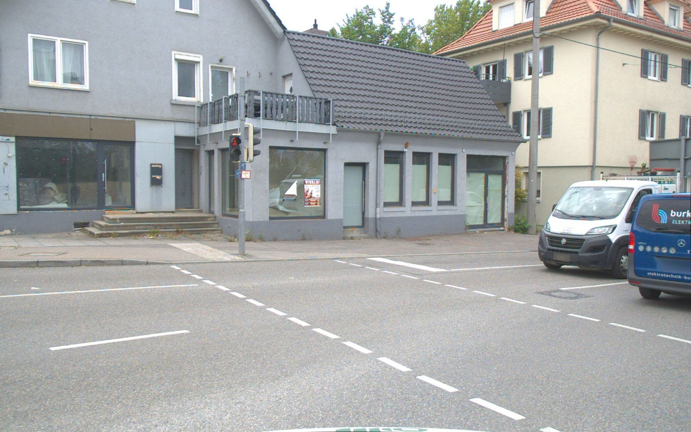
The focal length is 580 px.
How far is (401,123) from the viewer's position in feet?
67.5

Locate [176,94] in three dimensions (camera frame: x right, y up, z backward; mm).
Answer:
(-6091, 3929, -20260)

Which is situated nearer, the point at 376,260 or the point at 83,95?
the point at 376,260

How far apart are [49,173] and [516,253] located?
2207cm

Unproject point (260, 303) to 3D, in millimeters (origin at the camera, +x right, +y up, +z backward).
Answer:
(-1346, -1285, -8623)

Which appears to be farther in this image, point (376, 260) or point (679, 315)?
point (376, 260)

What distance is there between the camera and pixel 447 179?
72.6 ft

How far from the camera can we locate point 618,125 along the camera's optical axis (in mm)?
27649

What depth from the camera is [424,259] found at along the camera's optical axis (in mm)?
15762

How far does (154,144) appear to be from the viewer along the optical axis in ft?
65.0

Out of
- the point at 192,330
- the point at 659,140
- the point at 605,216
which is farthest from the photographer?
the point at 659,140

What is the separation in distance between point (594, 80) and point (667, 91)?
6.24 metres

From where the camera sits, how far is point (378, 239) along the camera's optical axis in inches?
778

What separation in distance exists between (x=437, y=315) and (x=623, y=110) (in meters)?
23.6

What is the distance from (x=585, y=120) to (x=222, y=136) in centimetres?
1690

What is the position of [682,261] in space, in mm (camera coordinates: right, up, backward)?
(5272, -752, -9257)

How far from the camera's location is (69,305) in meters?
8.00

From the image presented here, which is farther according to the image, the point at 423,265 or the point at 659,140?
the point at 659,140

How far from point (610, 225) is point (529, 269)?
214cm

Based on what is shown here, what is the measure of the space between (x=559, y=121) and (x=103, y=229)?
68.1 ft

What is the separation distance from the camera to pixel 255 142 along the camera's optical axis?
1738 cm

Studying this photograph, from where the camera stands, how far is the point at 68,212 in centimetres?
1847

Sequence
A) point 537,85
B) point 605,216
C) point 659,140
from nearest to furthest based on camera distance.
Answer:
point 605,216 → point 537,85 → point 659,140
